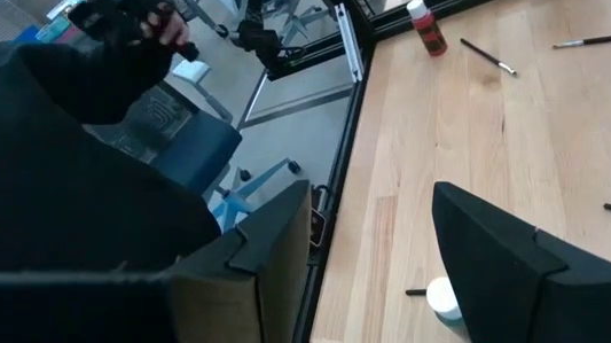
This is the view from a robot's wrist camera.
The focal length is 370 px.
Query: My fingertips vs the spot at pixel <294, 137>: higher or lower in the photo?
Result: Lower
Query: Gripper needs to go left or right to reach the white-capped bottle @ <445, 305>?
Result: Right
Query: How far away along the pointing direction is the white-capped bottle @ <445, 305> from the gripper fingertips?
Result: About 120 millimetres
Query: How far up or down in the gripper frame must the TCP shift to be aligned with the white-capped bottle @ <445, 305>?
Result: Down: 163 millimetres
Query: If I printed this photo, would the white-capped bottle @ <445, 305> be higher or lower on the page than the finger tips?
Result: Lower
